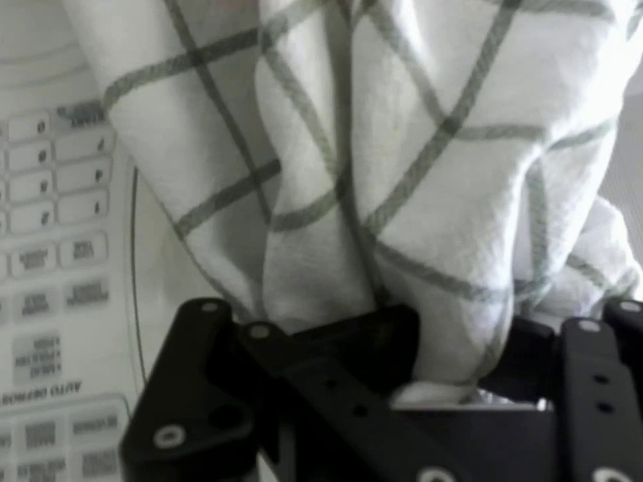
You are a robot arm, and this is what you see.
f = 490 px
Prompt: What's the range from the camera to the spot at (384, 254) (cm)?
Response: about 12.7 centimeters

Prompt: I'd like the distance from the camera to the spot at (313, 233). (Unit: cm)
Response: about 12.6 centimeters

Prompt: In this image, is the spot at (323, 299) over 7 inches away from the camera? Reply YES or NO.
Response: NO

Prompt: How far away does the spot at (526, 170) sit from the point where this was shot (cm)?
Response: about 11.6 centimeters

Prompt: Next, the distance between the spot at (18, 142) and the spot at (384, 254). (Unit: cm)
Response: about 14.5 centimeters

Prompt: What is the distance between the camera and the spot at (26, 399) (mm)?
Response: about 158 millimeters

